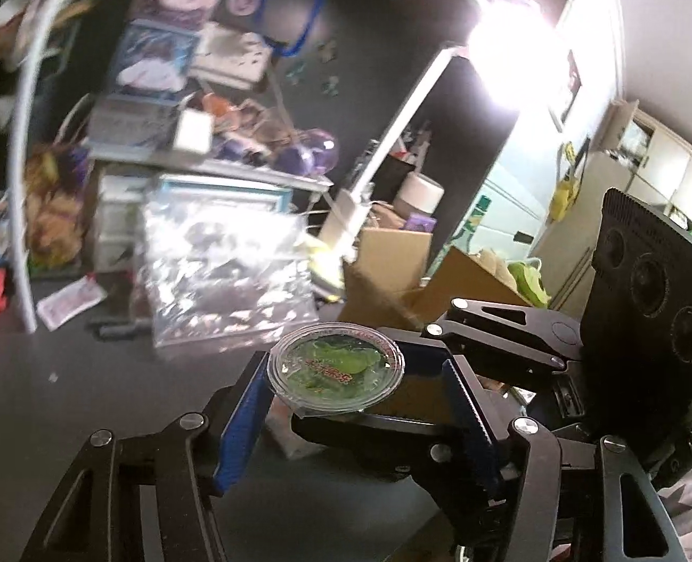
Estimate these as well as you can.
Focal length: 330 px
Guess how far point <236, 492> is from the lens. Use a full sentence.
Point <236, 492> lies at roughly 8in from the camera.

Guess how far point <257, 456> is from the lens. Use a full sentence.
Point <257, 456> lies at roughly 10in from the camera.

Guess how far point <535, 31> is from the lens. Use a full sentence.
Point <535, 31> lies at roughly 11in from the camera.

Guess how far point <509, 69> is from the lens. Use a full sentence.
Point <509, 69> lies at roughly 15in from the camera.

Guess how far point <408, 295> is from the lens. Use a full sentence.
Point <408, 295> lies at roughly 15in from the camera.

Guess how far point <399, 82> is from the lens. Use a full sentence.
Point <399, 82> lies at roughly 25in from the camera.

